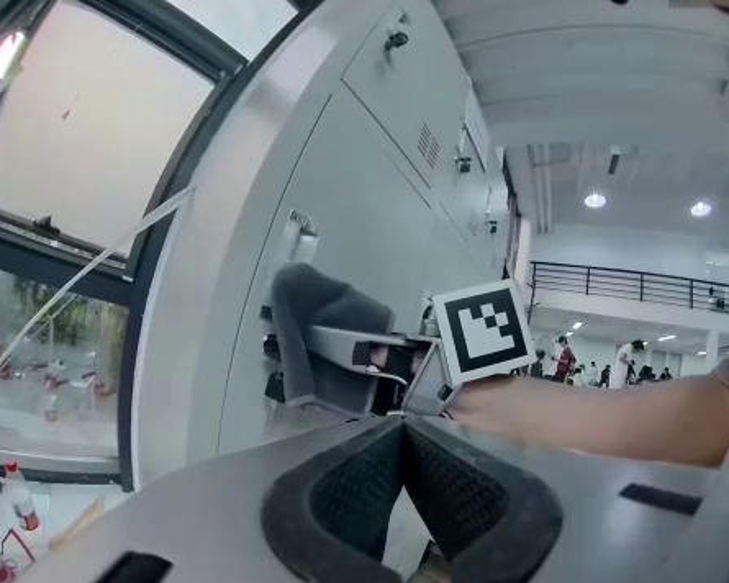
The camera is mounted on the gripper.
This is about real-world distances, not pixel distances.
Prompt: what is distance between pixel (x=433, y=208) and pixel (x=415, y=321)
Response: Around 8.4 in.

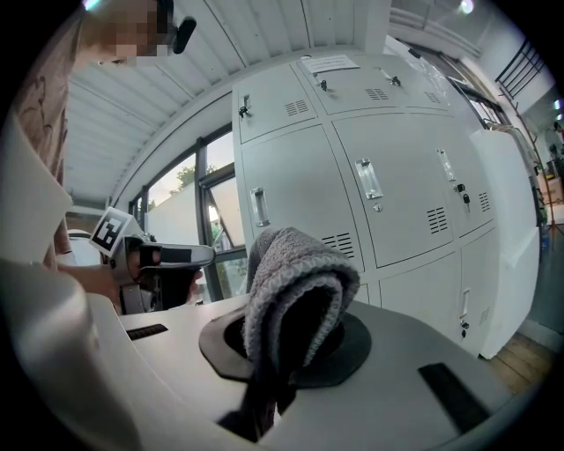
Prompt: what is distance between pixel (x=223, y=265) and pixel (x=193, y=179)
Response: Around 46.6 in.

